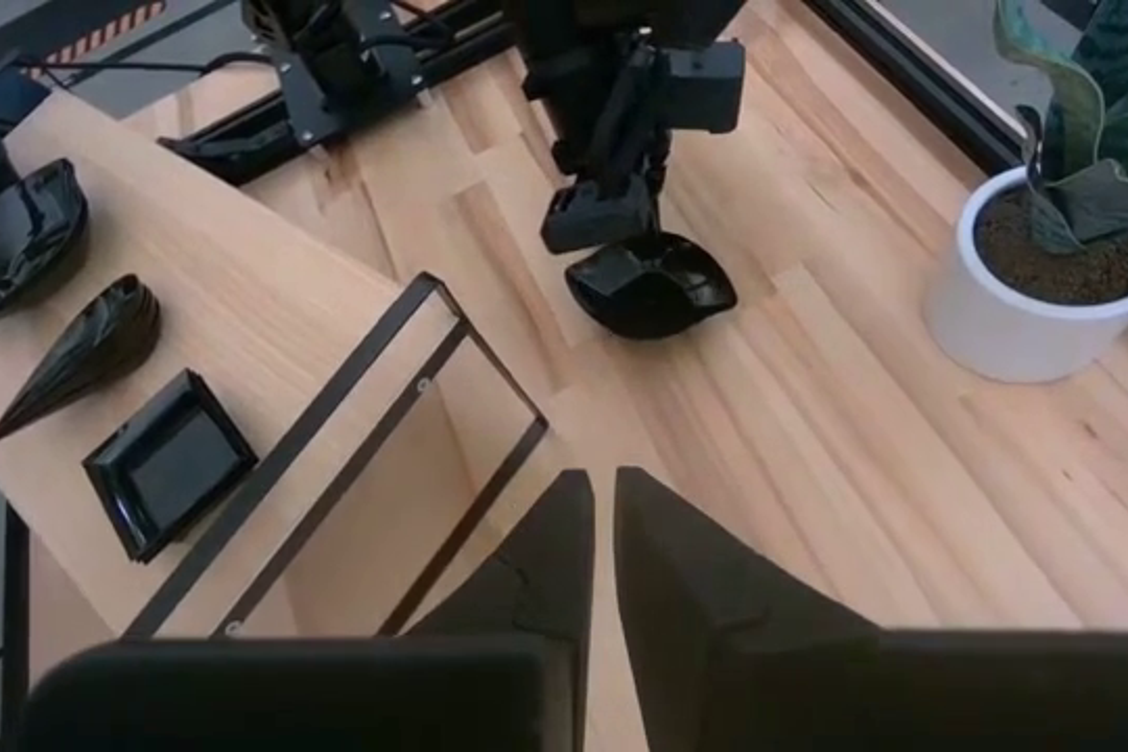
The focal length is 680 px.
Operator: On which side should I place a label so it stays clear of the potted plant, right or left?
Robot: left
Operator: Does the potted plant come before or after the image centre in a left-to-right scan?
Robot: after
Operator: Cutting the print down the middle and keeping only the left piece, would you still have most of the glossy black dish at (176, 458)?
Robot: yes
